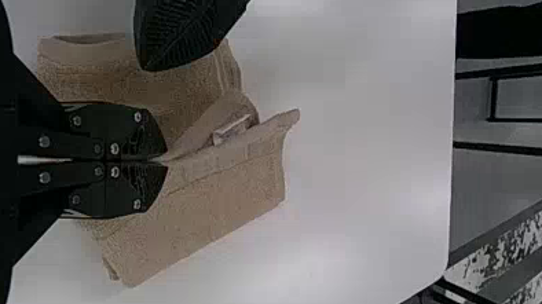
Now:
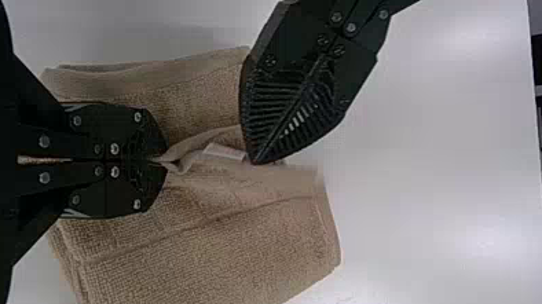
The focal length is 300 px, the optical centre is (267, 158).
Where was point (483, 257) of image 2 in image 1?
[393, 207]
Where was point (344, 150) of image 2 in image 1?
[273, 112]
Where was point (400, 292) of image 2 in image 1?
[318, 232]
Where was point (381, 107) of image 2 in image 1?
[310, 76]
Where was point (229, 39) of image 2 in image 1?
hidden
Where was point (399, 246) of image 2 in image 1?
[320, 195]
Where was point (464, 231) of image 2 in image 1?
[378, 185]
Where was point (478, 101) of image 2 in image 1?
[401, 73]
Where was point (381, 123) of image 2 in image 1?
[309, 89]
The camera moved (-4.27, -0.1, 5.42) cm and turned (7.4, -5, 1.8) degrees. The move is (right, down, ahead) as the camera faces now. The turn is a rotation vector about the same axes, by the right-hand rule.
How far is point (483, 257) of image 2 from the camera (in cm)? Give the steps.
Same point in image 1: (393, 207)
Lens distortion: small
Without the rotation = (393, 207) rotated by (-7.4, 5, -1.8) degrees = (432, 246)
Shift in x = 432 - 483 = -51 px
Pixels from centre = 432 - 267 = 165 px
Depth = (focal length × move right - pixels from centre × move ahead) / shift = (300 × (-4.27) - 165 × 5.42) / (-51) = (-1281 - 894.3) / (-51) = -2175.3 / (-51) = 42.7 cm
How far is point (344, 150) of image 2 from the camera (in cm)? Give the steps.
Same point in image 1: (273, 112)
Lens distortion: small
Without the rotation = (273, 112) rotated by (-7.4, 5, -1.8) degrees = (298, 150)
Shift in x = 298 - 344 = -46 px
Pixels from centre = 298 - 267 = 31 px
Depth = (focal length × move right - pixels from centre × move ahead) / shift = (300 × (-4.27) - 31 × 5.42) / (-46) = (-1281 - 168.02) / (-46) = -1449.02 / (-46) = 31.5 cm
